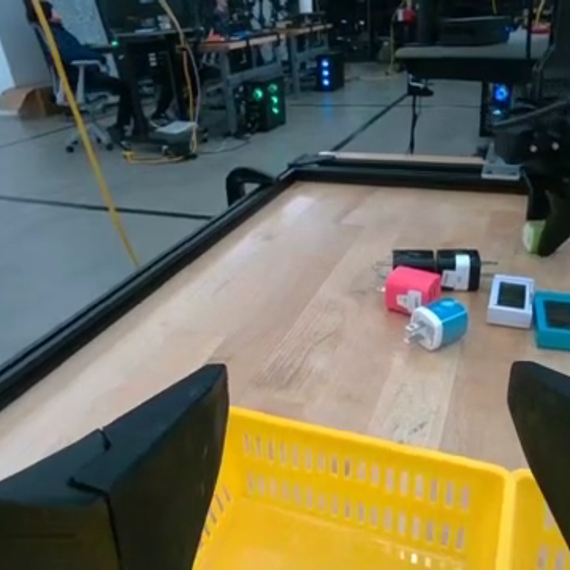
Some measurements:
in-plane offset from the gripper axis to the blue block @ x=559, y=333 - 17.0 cm to the right; 10.6 cm down
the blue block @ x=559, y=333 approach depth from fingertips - 25.5 cm
